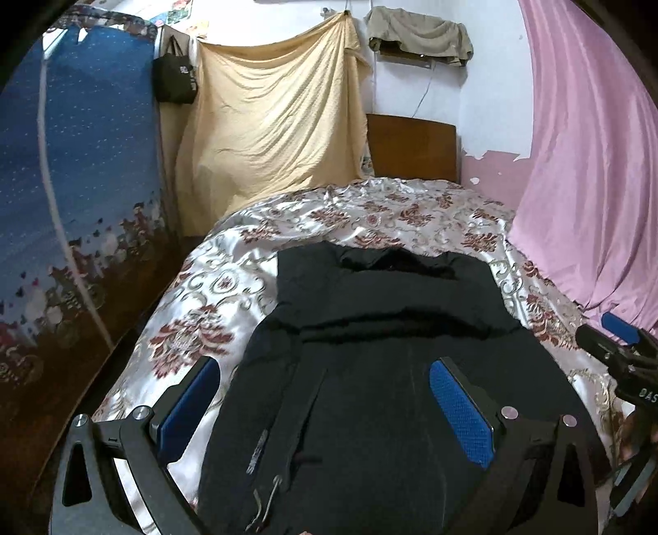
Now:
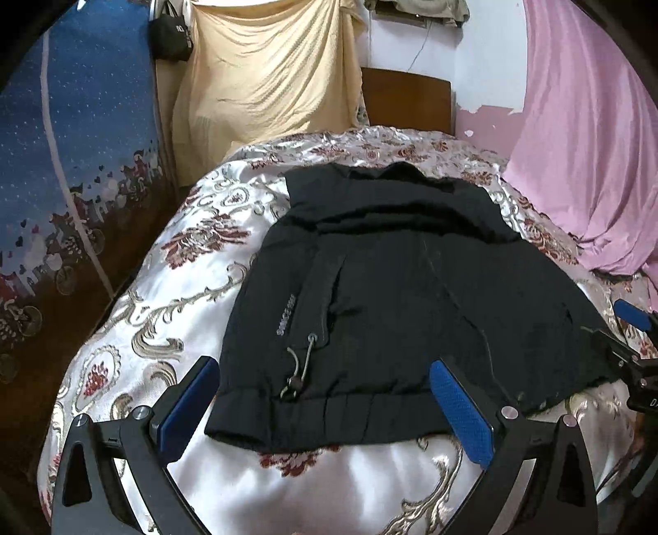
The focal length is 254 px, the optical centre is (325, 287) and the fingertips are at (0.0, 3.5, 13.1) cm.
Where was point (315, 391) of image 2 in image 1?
[273, 532]
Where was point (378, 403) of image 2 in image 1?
out of view
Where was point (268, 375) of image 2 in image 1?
[236, 513]
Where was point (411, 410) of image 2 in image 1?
out of view
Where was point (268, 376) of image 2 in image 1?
[236, 514]
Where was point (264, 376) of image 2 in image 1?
[232, 514]
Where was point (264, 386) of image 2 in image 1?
[232, 521]
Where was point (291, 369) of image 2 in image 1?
[255, 512]
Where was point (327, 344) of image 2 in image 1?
[288, 490]
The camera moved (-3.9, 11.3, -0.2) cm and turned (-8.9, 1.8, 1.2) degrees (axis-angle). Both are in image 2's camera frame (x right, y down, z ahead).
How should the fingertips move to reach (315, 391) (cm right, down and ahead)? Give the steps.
In image 1: (273, 532)
Lens distortion: too large to triangulate
Depth by eye ≈ 16.1 cm
Right of the camera ≈ -0.7 cm
Down from the camera ≈ 7.1 cm
From the fingertips = (right, down, depth) - fingertips = (-0.7, 7.1, 16.1) - (0.0, 3.5, 13.1) = (-0.7, 3.6, 3.0) cm
Between the fingers? no
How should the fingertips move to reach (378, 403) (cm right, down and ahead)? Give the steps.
In image 1: out of view, so can't triangulate
Depth by eye ≈ 15.5 cm
Right of the camera ≈ 3.6 cm
Down from the camera ≈ 7.8 cm
From the fingertips = (right, down, depth) - fingertips = (3.6, 7.8, 15.5) - (0.0, 3.5, 13.1) = (3.6, 4.3, 2.4) cm
Between the fingers? no
